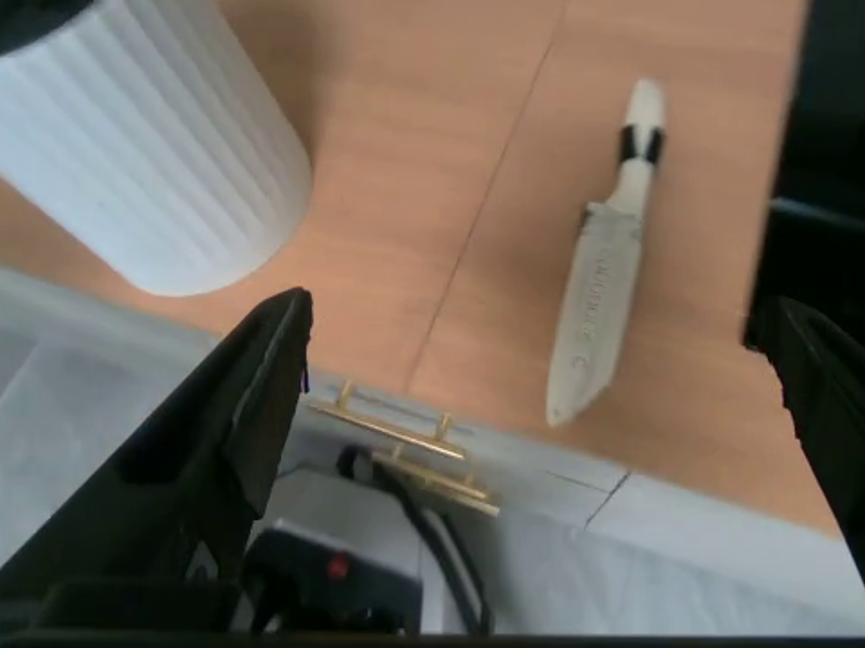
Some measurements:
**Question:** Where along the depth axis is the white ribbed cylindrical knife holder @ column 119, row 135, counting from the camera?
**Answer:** 29 cm

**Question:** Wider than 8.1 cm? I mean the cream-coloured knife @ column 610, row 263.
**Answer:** no

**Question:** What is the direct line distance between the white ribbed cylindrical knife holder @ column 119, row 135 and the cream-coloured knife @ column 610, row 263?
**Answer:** 28 cm

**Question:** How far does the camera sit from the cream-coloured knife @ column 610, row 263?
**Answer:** 39 cm

